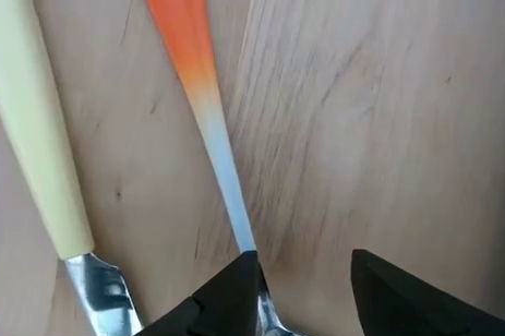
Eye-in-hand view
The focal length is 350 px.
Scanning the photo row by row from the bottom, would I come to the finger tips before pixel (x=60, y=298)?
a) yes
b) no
b
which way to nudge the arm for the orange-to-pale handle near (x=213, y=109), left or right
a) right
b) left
b
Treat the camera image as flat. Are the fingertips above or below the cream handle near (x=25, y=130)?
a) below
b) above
a
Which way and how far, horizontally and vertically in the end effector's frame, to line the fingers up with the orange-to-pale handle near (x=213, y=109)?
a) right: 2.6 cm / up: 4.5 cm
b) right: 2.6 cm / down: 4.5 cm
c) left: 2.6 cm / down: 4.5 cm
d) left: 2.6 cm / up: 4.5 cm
d
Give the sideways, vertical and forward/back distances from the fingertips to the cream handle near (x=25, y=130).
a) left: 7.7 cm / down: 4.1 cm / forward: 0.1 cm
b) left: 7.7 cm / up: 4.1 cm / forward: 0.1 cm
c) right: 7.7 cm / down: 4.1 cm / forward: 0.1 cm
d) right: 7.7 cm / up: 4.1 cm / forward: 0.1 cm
b
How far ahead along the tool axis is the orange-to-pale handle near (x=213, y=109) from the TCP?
0.9 cm
